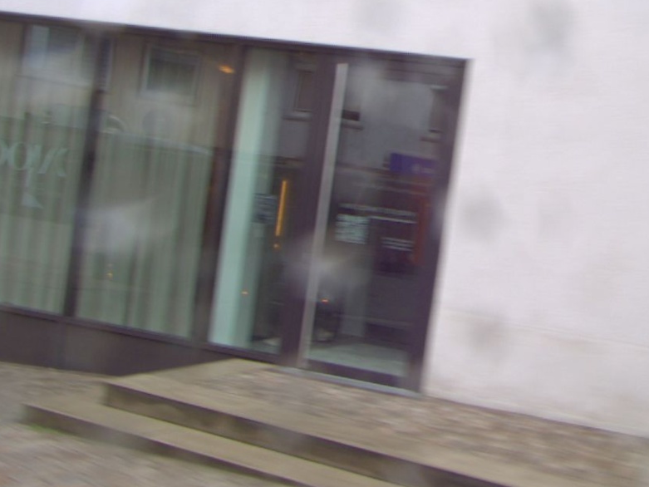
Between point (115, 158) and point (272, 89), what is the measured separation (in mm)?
1811

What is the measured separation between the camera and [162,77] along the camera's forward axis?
8616 mm

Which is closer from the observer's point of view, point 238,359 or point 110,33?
point 238,359

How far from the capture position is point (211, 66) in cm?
840

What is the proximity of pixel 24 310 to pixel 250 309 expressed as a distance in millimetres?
2318

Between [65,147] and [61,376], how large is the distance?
7.54 ft

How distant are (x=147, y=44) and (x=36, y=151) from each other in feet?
4.98

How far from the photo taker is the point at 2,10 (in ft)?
28.8

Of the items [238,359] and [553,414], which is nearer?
[553,414]

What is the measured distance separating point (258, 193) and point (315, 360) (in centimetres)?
161

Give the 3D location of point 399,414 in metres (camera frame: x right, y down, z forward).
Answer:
(0.54, 1.20, 5.97)

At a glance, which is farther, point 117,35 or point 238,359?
point 117,35

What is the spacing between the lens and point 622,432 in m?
6.09

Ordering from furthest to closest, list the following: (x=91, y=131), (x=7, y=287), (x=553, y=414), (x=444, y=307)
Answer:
(x=7, y=287) → (x=91, y=131) → (x=444, y=307) → (x=553, y=414)

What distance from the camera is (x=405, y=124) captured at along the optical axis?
11234 millimetres

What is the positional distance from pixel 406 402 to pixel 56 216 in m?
4.35

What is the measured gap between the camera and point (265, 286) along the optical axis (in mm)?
9162

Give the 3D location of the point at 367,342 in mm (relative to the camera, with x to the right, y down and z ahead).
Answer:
(549, 1223, 10589)

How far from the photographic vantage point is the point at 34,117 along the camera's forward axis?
9.19m

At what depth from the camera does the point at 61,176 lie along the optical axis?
8.99 metres

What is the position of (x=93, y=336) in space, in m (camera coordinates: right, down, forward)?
(-2.08, 0.85, 8.27)

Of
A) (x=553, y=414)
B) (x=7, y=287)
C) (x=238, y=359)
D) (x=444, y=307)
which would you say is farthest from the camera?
(x=7, y=287)

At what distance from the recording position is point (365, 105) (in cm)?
1087
